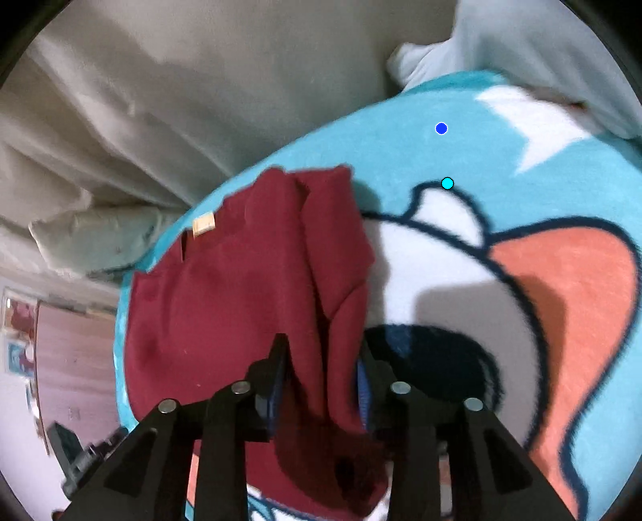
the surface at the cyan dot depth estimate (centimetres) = 13
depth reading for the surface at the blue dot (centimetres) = 14
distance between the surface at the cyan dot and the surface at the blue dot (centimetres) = 5
